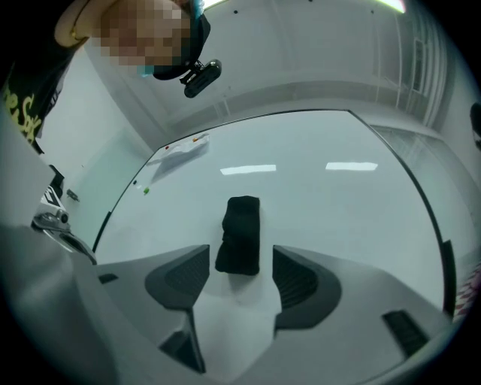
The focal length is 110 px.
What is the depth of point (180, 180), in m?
0.330
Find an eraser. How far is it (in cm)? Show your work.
Position in the image: (240, 234)
Opposite edges: (237, 274), (240, 196)
Size in pixels = √((240 − 237)² + (274 − 196)²) = 78 px
Physical size ≈ 10.2 cm
Depth = focal length × physical size ÷ size in pixels = 110 × 10.2 ÷ 78 = 14.4 cm
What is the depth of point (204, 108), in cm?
165.4
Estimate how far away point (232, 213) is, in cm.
15.8
